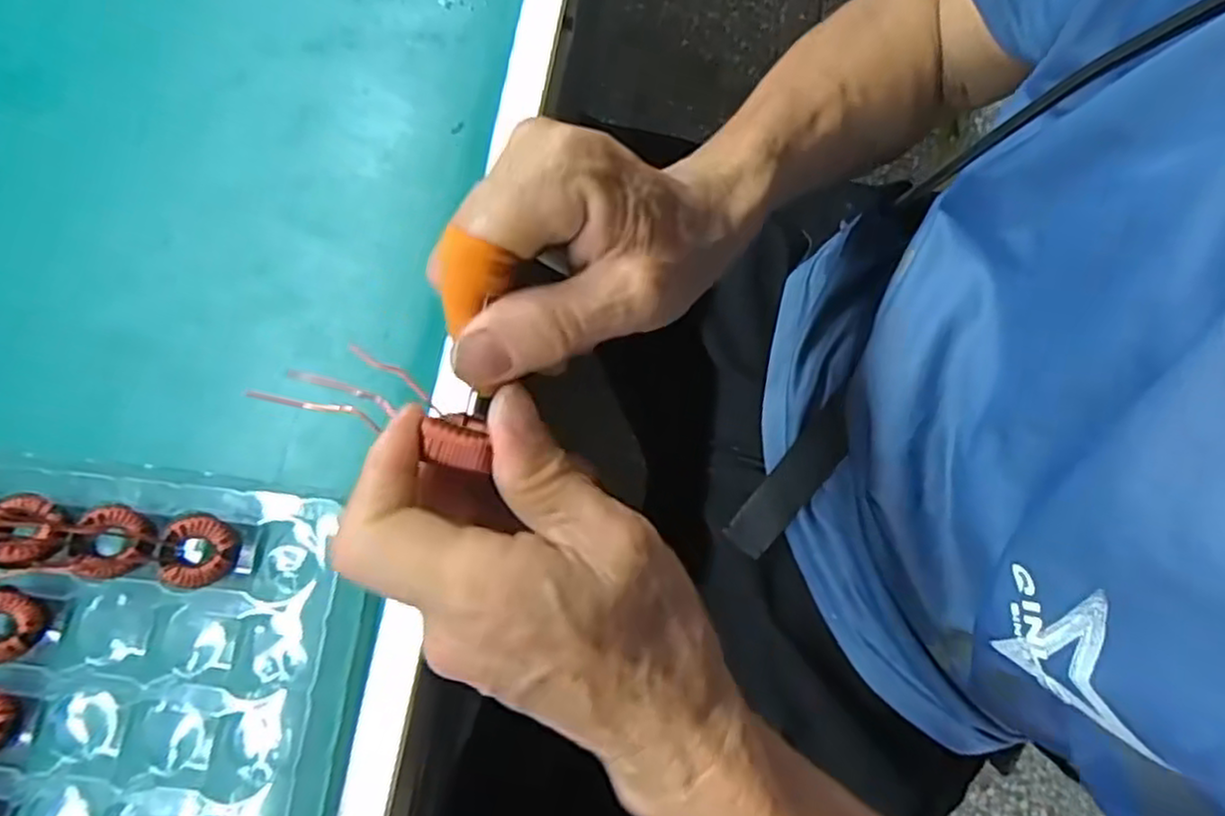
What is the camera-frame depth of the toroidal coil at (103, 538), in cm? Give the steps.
Edge pixels: (68, 544), (156, 543)
Actual size across the line of sight ≈ 3.4 cm
Size in pixels = √((156 - 68)² + (544 - 543)²) = 88 px
Focal length ≈ 720 px
Depth = focal length × actual size / size in pixels = 720 × 3.4 / 88 = 27.8 cm
